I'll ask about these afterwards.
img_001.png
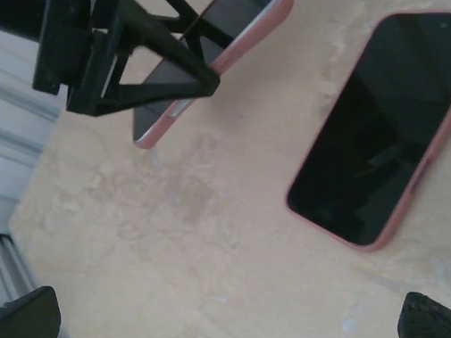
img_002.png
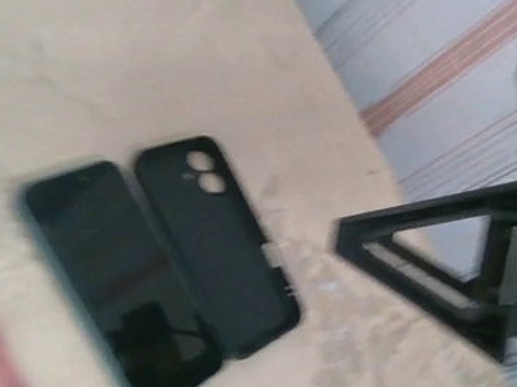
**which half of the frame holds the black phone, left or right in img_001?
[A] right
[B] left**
A

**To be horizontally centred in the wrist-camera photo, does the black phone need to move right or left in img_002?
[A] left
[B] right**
B

